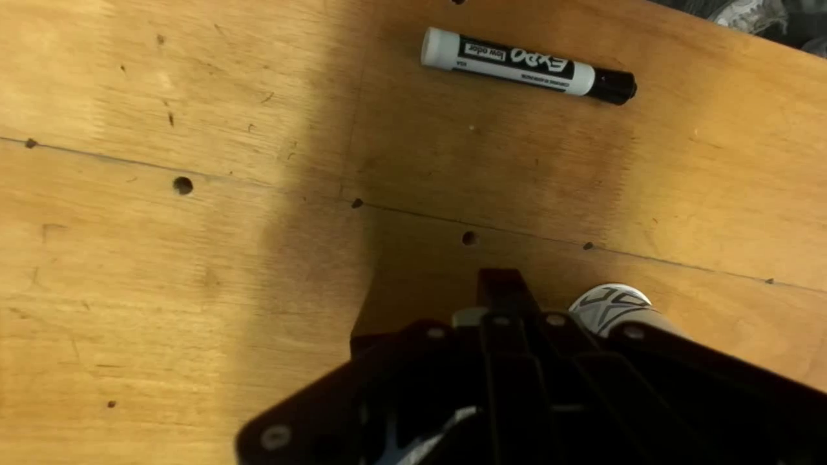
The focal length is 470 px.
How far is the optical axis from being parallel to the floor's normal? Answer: 18 degrees
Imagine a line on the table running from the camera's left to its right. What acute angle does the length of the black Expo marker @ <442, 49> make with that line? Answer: 10 degrees
